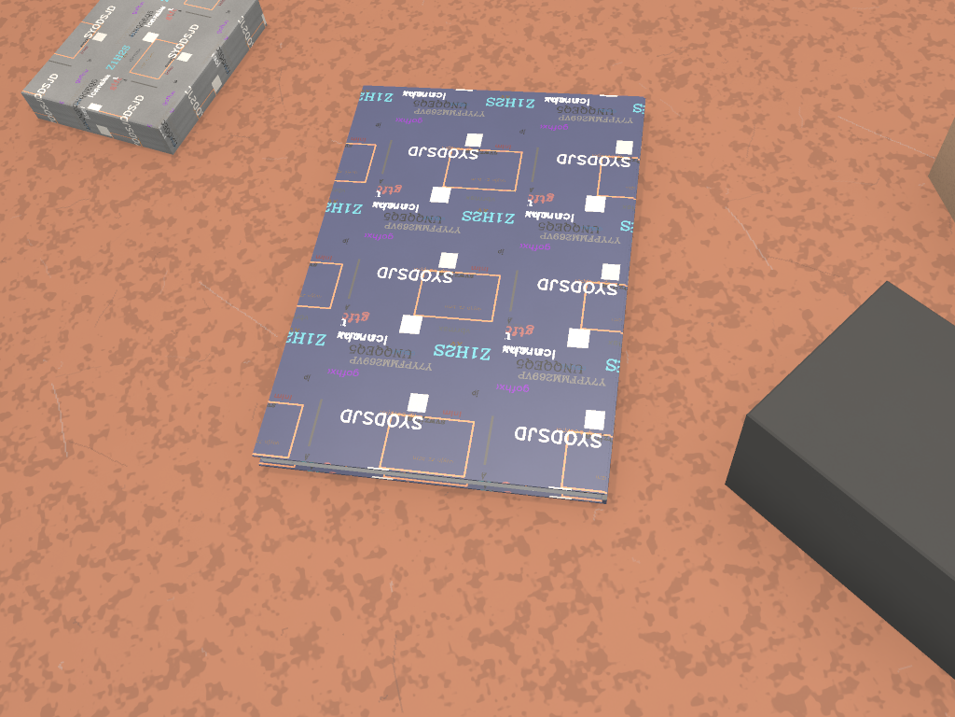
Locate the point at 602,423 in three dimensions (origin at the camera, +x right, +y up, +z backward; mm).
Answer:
(54, -28, -414)

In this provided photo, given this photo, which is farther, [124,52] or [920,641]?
[124,52]

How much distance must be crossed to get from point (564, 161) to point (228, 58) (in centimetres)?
21.5

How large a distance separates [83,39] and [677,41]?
348 millimetres

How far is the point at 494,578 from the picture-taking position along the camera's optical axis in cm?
39.5

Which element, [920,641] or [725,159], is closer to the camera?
[920,641]

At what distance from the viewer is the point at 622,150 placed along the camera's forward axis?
492 mm

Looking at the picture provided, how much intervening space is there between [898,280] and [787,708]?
0.21 meters

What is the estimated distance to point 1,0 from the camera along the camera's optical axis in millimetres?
626

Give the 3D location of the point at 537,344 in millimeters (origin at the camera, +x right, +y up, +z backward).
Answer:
(28, 6, -438)

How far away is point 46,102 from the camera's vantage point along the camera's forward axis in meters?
0.54

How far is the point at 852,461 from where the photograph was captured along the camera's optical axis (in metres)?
0.34

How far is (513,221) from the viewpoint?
0.48 metres

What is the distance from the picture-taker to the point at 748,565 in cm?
38.8

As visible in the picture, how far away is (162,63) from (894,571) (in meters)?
0.46

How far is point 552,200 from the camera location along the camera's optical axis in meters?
0.48

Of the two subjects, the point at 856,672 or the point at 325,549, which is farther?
the point at 325,549
